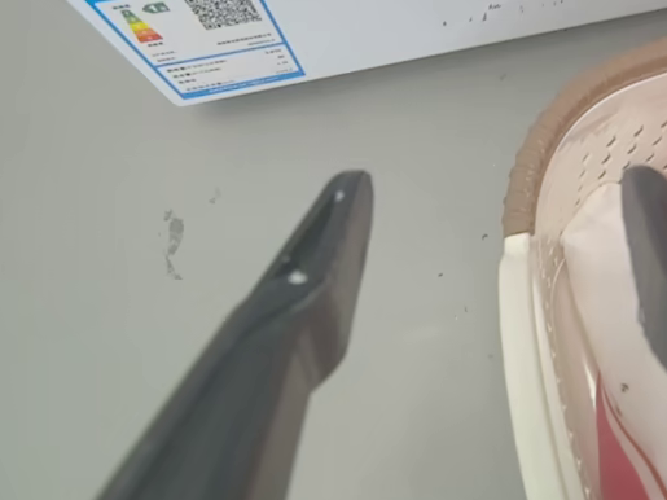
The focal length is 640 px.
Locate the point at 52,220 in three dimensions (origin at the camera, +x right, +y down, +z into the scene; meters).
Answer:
(-0.167, -0.021, 0.449)

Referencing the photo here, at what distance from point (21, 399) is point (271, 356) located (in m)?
0.378

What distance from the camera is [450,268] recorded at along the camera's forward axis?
0.359 metres

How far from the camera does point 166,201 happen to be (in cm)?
42.9

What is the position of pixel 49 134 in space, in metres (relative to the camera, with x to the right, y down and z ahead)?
(-0.179, -0.078, 0.468)

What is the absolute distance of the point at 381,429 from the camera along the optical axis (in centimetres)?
35.2

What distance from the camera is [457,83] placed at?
38.9cm

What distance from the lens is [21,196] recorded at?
18.15 inches

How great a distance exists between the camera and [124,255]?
0.426 m

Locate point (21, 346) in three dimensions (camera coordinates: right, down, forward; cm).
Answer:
(-17.0, 5.1, 42.9)

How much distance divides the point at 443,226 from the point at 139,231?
18.4 centimetres

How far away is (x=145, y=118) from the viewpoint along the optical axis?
448mm

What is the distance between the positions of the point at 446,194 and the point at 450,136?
3.8cm

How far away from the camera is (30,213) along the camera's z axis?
0.456 metres

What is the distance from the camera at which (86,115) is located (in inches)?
18.18

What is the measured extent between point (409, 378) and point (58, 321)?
0.208m

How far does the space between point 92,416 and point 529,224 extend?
0.925 feet

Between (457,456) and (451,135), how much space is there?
0.586 ft
